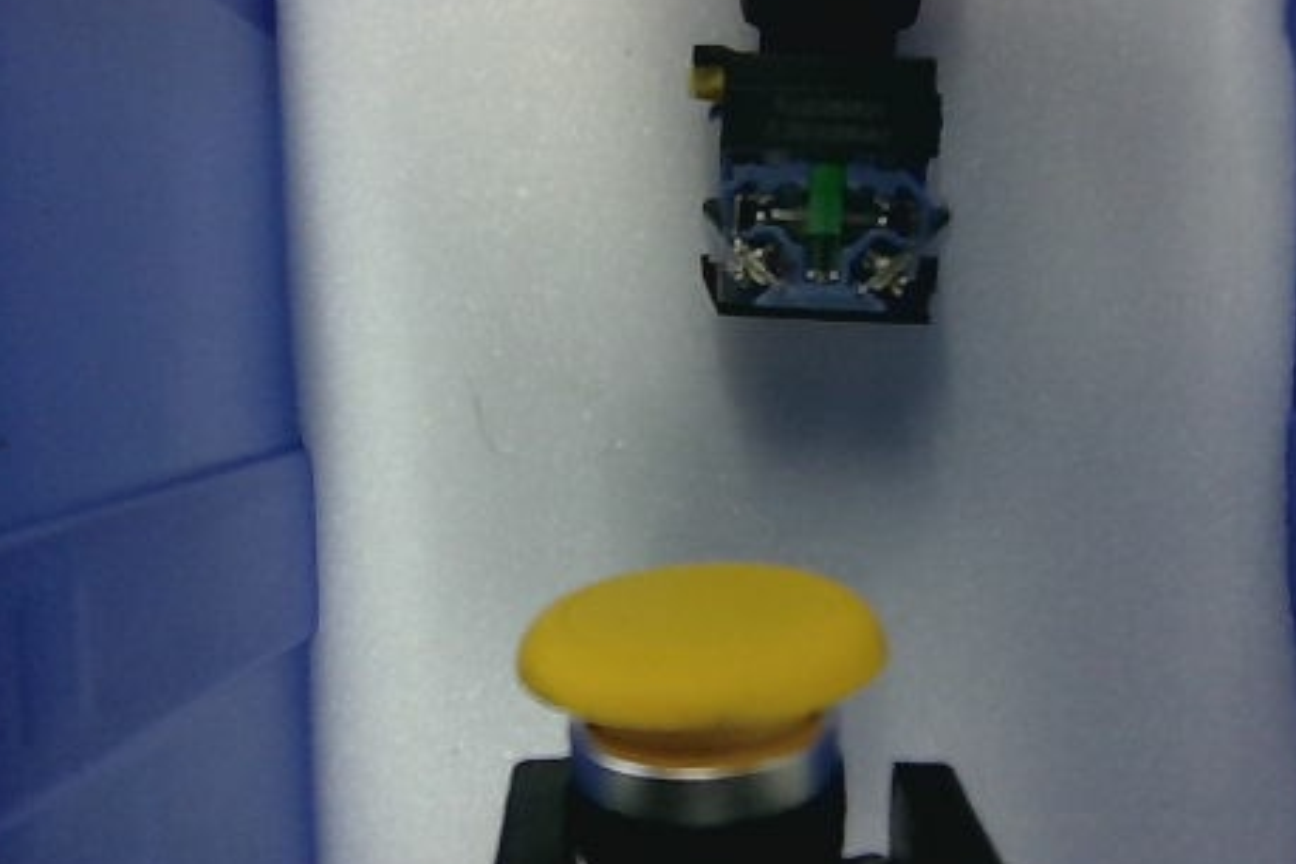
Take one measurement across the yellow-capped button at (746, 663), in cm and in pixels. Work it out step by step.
Real size ~ 3.8 cm
Edge pixels: (520, 663), (882, 663)
Size in pixels = 882 - 520 = 362 px
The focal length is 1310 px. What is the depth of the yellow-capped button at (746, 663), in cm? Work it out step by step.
Distance = focal length * real size / size in pixels = 1310 * 3.8 / 362 = 13.8 cm
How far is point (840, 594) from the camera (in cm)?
14.7
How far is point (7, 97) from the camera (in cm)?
14.5
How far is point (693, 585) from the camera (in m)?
0.151
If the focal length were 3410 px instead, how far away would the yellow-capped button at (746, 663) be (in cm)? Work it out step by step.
Distance = focal length * real size / size in pixels = 3410 * 3.8 / 362 = 35.8 cm
